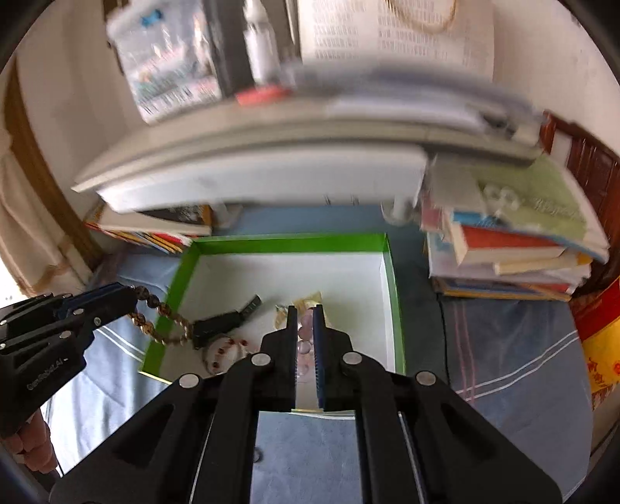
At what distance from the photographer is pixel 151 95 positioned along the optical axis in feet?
0.65

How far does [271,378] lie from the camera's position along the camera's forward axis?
0.240 ft

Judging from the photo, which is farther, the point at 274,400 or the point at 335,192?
the point at 335,192

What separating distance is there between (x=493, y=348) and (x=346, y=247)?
24.5 centimetres

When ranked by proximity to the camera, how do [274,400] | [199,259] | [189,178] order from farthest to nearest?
[199,259]
[189,178]
[274,400]

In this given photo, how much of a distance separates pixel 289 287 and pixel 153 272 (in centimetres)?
27.1

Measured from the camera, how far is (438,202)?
0.19 metres

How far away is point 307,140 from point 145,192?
0.397ft

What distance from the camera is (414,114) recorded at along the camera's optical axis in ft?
0.36

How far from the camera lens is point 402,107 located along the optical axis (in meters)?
0.12

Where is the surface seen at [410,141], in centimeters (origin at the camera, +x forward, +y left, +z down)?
(10.6, -5.4, -5.8)

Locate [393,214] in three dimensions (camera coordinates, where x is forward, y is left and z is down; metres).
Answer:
(0.407, -0.156, -0.068)

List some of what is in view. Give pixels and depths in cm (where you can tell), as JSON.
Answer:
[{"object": "wooden bead bracelet", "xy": [161, 318]}, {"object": "black watch", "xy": [225, 316], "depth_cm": 29.3}]

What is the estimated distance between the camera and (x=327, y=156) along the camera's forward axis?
114 mm

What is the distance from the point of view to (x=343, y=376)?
0.241ft

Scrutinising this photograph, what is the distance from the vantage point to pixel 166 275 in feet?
1.24

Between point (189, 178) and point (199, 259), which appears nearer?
point (189, 178)

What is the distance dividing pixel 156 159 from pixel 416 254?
1.157 ft
